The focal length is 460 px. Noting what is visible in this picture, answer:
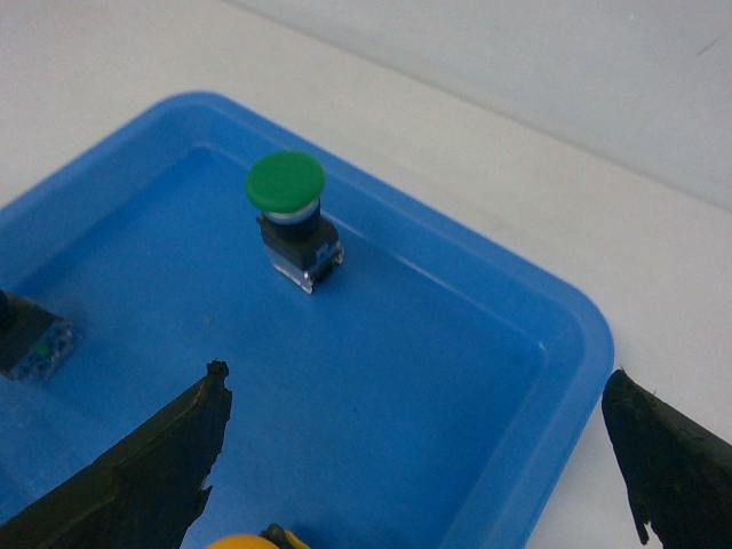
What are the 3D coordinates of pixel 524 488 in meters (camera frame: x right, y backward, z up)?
(0.061, -0.187, -0.082)

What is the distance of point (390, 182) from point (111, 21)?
1.119 feet

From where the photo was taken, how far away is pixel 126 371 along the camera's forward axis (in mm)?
248

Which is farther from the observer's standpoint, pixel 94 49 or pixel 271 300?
pixel 94 49

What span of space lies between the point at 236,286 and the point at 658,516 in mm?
236

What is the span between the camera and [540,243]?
0.946 feet

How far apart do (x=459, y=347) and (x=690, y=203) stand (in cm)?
19.5

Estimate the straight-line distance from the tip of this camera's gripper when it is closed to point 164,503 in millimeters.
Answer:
52

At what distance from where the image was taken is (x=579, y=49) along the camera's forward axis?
31.7 centimetres

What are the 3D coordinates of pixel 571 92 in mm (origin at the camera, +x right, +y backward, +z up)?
(144, -337, 145)

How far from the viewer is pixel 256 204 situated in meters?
0.211

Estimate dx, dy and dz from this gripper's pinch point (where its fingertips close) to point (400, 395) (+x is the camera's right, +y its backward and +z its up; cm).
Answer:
(0.4, -13.6, -3.3)

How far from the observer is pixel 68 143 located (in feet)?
1.136

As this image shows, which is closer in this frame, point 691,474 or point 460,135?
point 691,474

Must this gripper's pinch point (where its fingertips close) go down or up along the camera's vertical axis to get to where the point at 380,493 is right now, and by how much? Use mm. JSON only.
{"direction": "down", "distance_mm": 73}

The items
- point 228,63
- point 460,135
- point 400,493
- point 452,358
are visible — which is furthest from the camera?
point 228,63

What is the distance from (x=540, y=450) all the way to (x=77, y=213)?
302 mm

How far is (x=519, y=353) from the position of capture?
0.248 meters

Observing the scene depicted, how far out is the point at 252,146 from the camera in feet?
1.022

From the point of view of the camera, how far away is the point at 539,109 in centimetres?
35.7

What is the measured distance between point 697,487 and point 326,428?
0.578 ft

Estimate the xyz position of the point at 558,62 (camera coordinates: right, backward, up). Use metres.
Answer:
(0.133, -0.330, 0.164)

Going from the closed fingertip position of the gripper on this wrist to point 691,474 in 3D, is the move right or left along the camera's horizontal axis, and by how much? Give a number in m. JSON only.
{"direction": "right", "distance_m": 0.044}

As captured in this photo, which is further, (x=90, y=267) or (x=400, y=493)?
(x=90, y=267)

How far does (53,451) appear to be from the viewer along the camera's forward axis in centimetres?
22.7

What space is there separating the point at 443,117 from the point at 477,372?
8.24 inches

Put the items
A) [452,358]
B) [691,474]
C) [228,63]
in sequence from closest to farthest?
[691,474], [452,358], [228,63]
